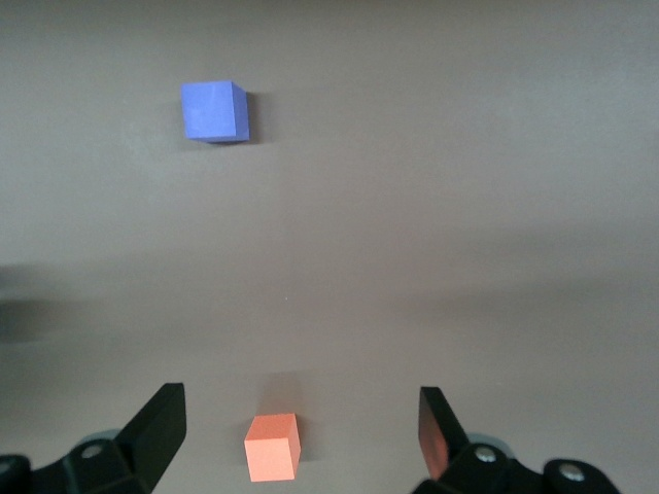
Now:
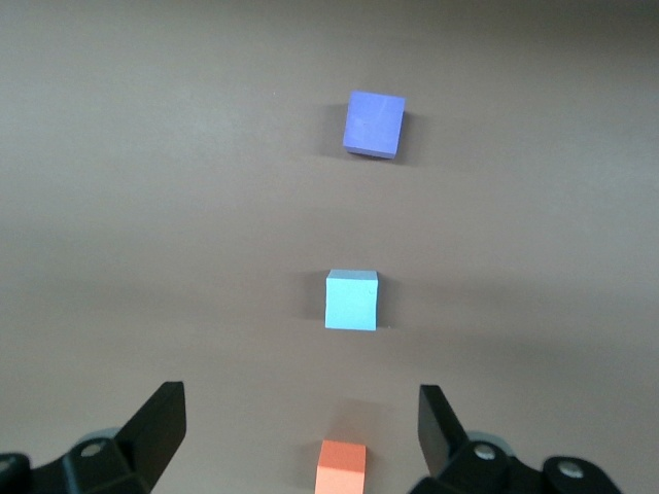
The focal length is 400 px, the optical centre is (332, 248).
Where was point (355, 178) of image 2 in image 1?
[220, 166]
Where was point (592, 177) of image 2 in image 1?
[439, 116]
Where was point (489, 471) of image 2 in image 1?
on the gripper
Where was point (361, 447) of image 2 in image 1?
[291, 415]
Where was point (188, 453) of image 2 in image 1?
hidden
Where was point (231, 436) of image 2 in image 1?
hidden
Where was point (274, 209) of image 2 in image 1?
[154, 211]
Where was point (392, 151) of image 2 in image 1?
[234, 133]
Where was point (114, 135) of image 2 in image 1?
out of view
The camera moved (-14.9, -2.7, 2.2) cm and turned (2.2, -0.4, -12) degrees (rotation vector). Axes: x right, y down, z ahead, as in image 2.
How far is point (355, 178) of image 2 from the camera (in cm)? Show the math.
Same point in image 1: (220, 166)
Lens distortion: small
Without the rotation = (220, 166) rotated by (-2.2, 0.4, 12) degrees = (242, 161)
Disparity in x = 242 - 355 = -113 px
Pixels from centre = 242 - 332 = -90 px
Depth = (focal length · move right - pixels from centre · move ahead) / disparity = (400 · (-14.9) - (-90) · 2.2) / (-113) = (-5960 - (-198)) / (-113) = -5762 / (-113) = 51.0 cm
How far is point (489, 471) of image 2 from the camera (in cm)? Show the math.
Same point in image 1: it moves with the camera, so can't triangulate
Depth ≈ 9.7 cm
